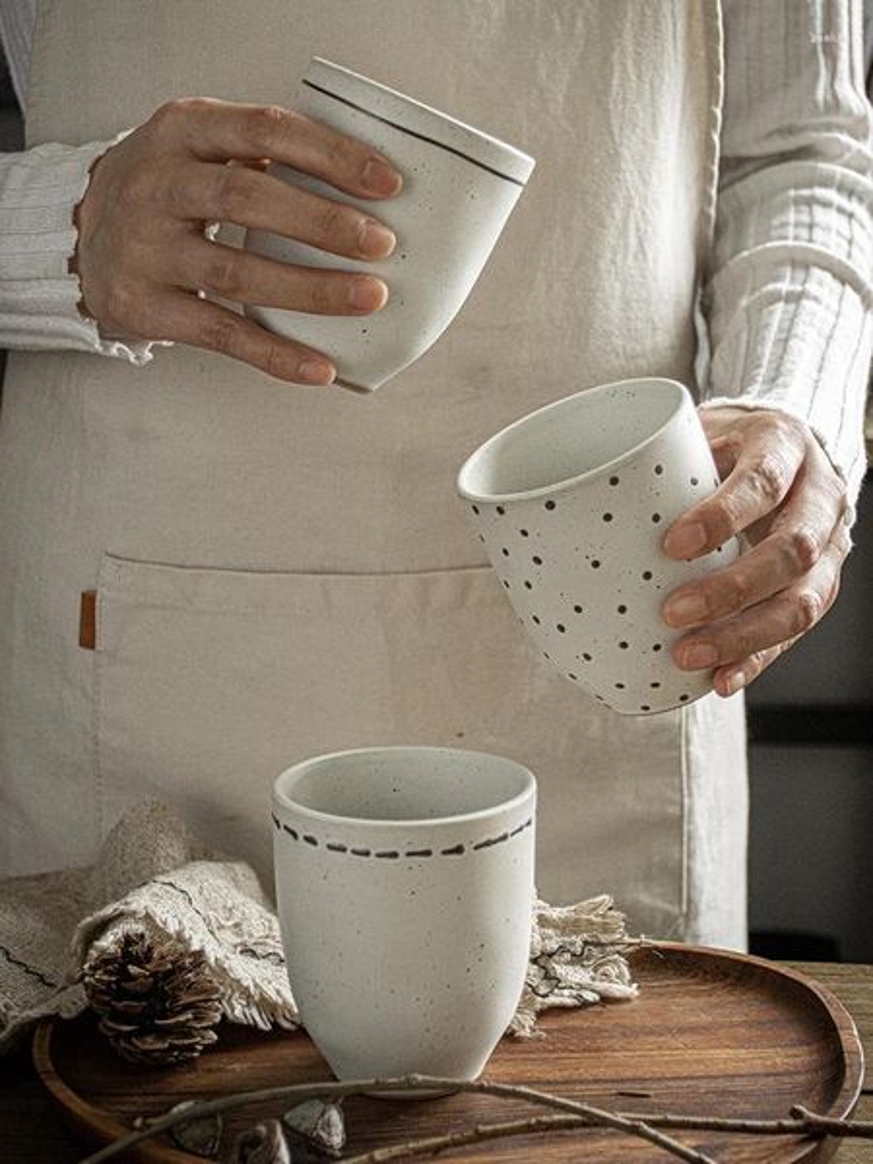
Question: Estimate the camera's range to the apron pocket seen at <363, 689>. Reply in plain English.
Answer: The z-distance from the camera to the apron pocket seen at <363, 689> is 1.040 meters.

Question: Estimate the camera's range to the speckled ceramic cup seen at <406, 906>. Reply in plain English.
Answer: The z-distance from the camera to the speckled ceramic cup seen at <406, 906> is 0.770 meters.

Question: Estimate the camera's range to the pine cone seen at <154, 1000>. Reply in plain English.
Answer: The z-distance from the camera to the pine cone seen at <154, 1000> is 0.819 meters.

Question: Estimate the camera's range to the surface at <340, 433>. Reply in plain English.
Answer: The z-distance from the camera to the surface at <340, 433> is 1.033 meters.

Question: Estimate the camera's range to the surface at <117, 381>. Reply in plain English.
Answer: The z-distance from the camera to the surface at <117, 381> is 1.049 meters.

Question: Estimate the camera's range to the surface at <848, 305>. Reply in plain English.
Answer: The z-distance from the camera to the surface at <848, 305> is 1.087 meters.

